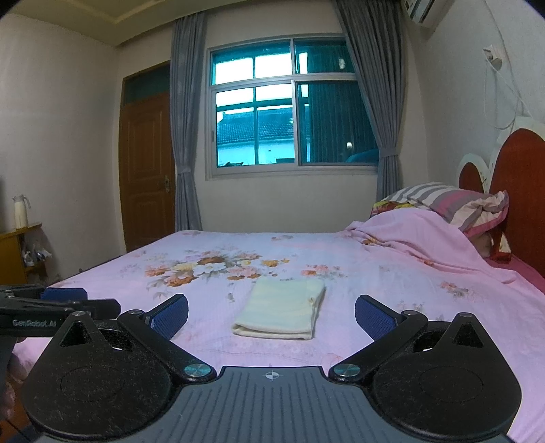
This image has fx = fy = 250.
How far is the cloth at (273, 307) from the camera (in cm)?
61.6
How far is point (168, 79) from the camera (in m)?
2.288
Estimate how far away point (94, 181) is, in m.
2.338
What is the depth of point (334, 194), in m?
2.164
